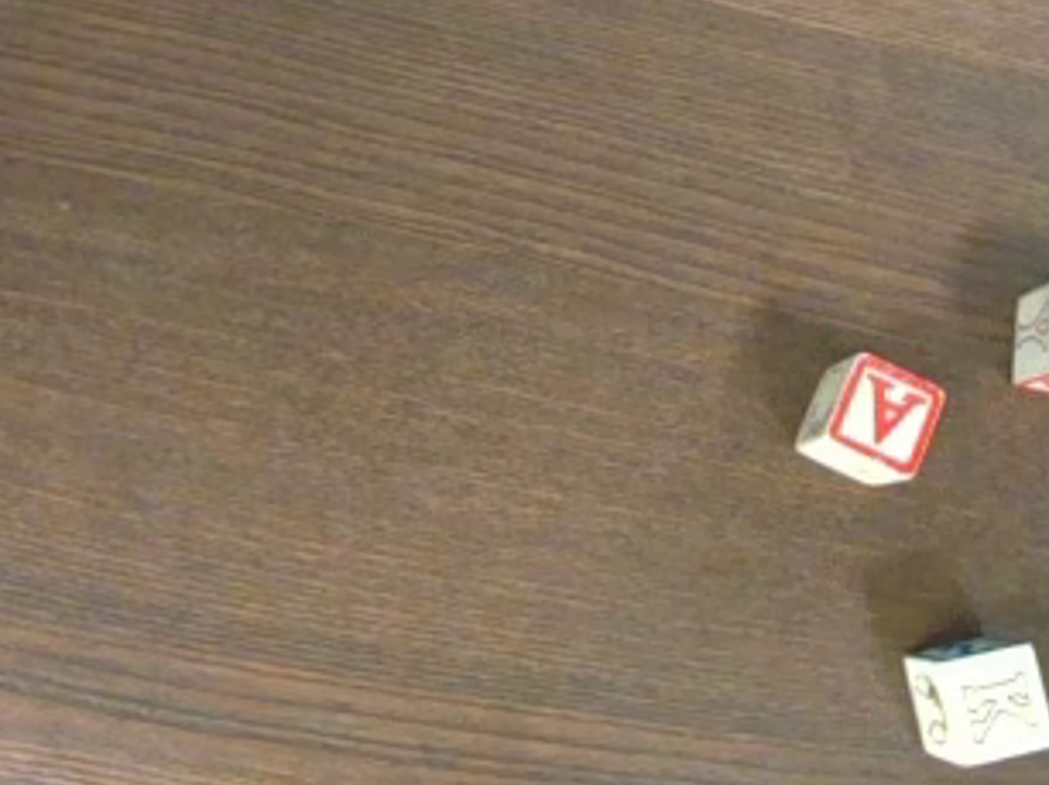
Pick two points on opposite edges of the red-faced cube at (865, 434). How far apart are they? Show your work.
Physical span ≈ 3.5 cm
Opposite edges: (849, 473), (894, 369)
Span in the image = √((894 − 849)² + (473 − 369)²) = 113 px
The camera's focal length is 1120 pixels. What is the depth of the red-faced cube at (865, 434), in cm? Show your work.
Distance = focal length × physical span / span in the image = 1120 × 3.5 / 113 = 34.7 cm
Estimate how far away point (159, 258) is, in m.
0.354
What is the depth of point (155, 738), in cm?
32.9
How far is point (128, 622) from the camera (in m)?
0.334
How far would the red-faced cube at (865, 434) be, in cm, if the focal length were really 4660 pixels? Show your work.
Distance = focal length × physical span / span in the image = 4660 × 3.5 / 113 = 144.3 cm
